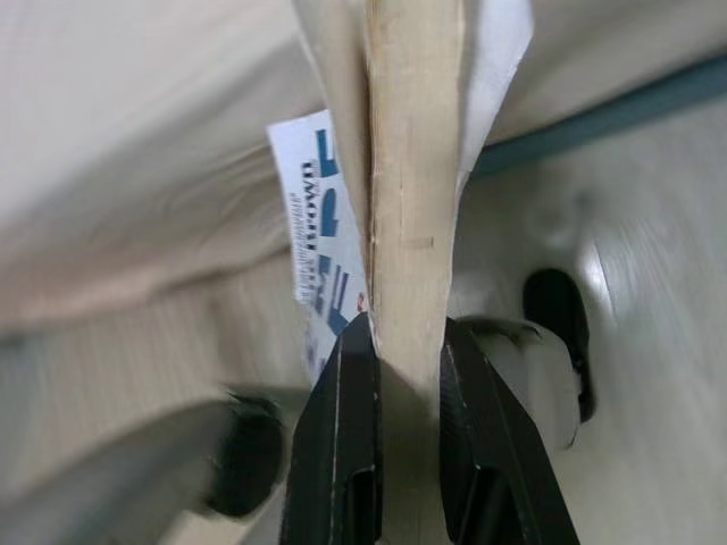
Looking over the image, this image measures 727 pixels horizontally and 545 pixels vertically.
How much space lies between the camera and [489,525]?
0.068 m

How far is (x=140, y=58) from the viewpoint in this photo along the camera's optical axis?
0.228 metres

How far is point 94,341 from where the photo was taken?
0.906 metres

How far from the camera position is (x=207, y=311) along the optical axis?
81.3 centimetres

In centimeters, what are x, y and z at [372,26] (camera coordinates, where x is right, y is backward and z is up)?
(0.2, -7.8, 4.1)

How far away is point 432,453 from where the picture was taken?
0.082 m

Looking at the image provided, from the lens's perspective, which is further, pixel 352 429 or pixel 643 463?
pixel 643 463

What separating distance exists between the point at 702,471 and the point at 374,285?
63.6 cm

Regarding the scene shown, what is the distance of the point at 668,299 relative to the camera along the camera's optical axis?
54.1 cm

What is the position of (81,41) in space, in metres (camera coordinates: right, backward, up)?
(-0.148, -0.241, 0.119)

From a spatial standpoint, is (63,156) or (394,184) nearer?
(394,184)

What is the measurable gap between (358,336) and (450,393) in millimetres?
21

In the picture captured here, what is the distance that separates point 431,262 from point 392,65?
0.035 meters

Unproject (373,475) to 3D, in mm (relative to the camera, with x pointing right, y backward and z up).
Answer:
(1, -64, -29)

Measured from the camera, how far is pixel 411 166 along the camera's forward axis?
0.080 m

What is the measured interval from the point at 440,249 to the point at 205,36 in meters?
0.190

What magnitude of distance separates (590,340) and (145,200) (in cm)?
52.2

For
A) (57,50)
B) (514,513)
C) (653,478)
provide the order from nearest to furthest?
(514,513)
(57,50)
(653,478)

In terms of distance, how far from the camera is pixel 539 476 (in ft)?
0.216

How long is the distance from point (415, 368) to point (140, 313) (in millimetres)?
899

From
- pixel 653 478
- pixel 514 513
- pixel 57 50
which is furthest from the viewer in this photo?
pixel 653 478

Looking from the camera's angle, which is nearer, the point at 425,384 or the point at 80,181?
the point at 425,384

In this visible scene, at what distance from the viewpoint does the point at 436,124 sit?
0.079 m
